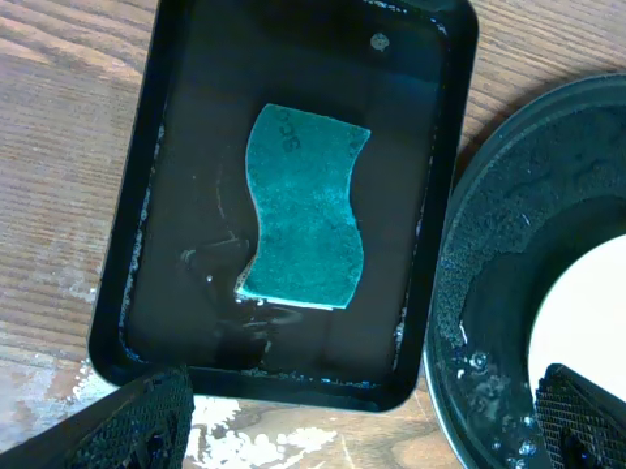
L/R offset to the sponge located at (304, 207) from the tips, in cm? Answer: It's 3.7 cm to the left.
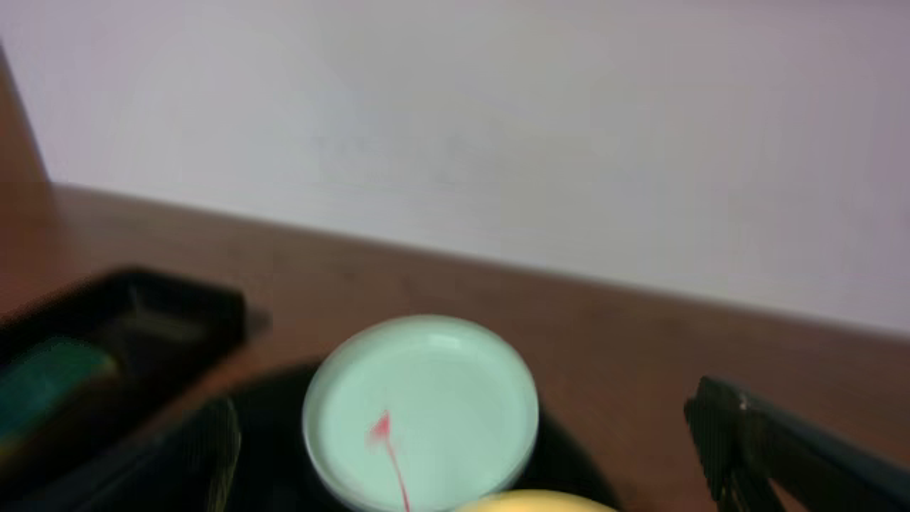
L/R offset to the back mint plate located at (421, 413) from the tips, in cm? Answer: It's 2.6 cm to the left.
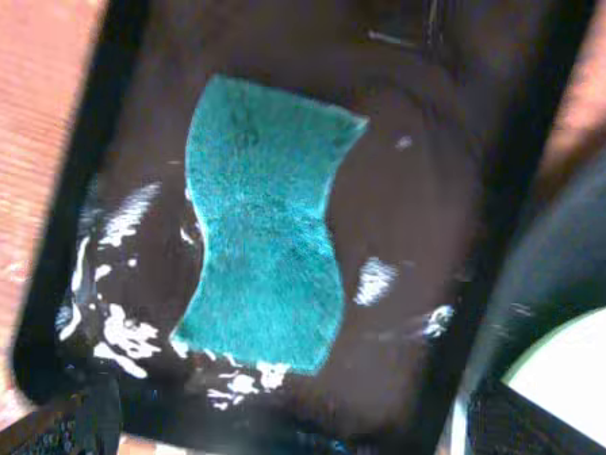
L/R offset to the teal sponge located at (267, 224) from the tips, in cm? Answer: It's 1.3 cm to the left.
